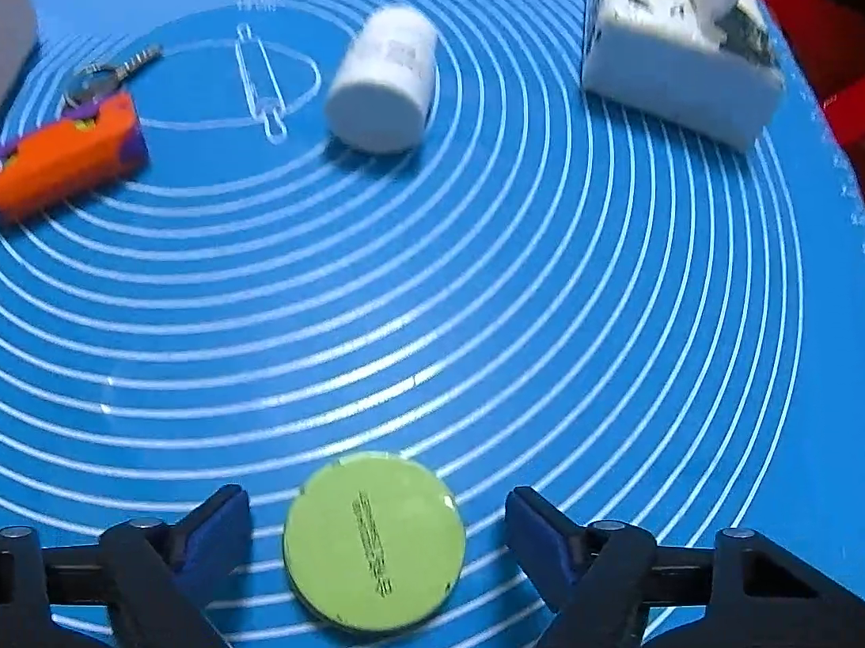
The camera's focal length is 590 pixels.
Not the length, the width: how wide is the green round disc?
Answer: roughly 0.048 m
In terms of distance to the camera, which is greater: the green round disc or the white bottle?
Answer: the white bottle
